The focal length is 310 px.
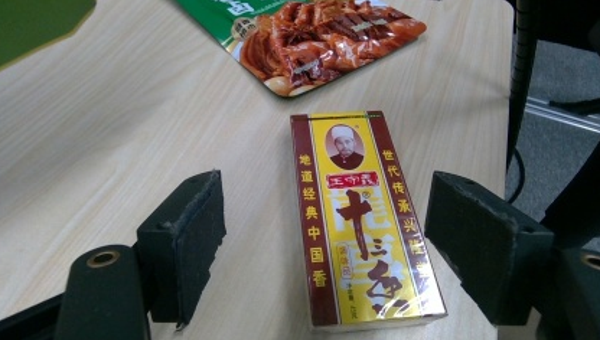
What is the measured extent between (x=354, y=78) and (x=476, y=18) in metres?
0.159

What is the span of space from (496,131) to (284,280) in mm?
181

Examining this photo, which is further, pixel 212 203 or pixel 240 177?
pixel 240 177

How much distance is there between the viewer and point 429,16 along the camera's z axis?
30.0cm

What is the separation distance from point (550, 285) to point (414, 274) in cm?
7.6

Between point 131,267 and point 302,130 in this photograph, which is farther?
point 302,130

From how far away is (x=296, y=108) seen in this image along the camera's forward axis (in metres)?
0.227

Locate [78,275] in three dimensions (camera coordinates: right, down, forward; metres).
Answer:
(-0.042, 0.020, 0.059)

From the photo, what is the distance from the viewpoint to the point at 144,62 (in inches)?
9.86

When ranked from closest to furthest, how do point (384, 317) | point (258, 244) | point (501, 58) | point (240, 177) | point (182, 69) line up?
point (384, 317) < point (258, 244) < point (240, 177) < point (182, 69) < point (501, 58)

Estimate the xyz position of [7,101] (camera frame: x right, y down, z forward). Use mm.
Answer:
(-210, -49, 223)

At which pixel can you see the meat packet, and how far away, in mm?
(325, 42), 254 mm

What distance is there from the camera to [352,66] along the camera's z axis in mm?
245

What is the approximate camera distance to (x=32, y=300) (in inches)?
5.97

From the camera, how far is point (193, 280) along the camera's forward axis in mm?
76

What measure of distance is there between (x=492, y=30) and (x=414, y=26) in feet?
0.259

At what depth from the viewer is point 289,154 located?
0.205 metres

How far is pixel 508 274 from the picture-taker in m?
0.069
